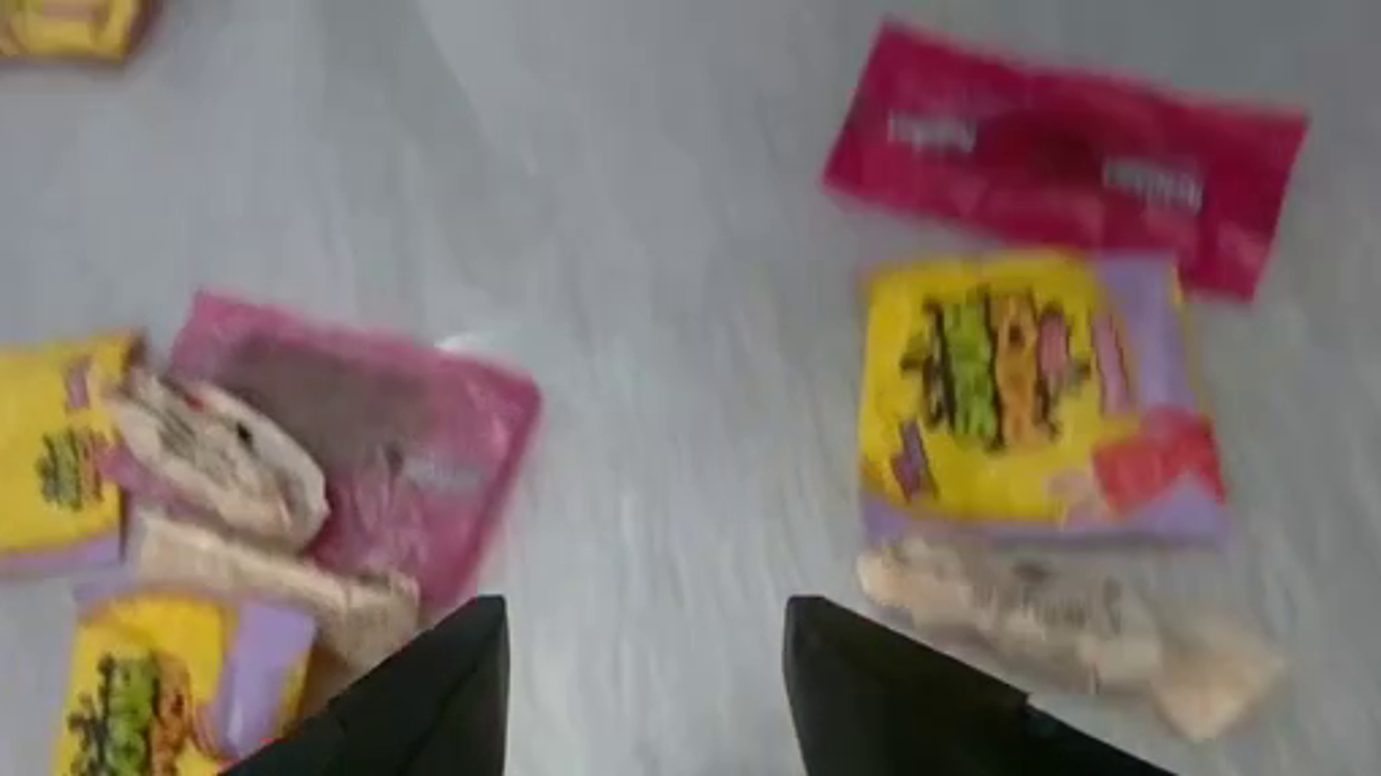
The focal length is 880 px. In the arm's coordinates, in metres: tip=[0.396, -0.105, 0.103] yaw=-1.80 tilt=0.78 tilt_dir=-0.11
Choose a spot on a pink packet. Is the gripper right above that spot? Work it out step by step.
Pink packet: pixel (362, 432)
Going straight down, the gripper lands at: (673, 759)
Gap right in the image ≈ -0.078 m
Gap up in the image ≈ 0.085 m
Image right, in the arm's axes = (cos(yaw), sin(yaw)) = (cos(-1.80), sin(-1.80)) = (-0.227, -0.974)
Image up, in the arm's axes = (-sin(yaw), cos(yaw)) = (0.974, -0.227)
Move = gap right · image right + gap up · image up = -0.078 · (-0.227, -0.974) + 0.085 · (0.974, -0.227) = (0.100, 0.057) m
Goal = tip + move = (0.396, -0.105) + (0.100, 0.057) = (0.496, -0.048) m
Distance to move = √(0.100² + 0.057²) = 0.115 m
Lined up (within 0.02 m)? 0.115 ≥ 0.02, so no
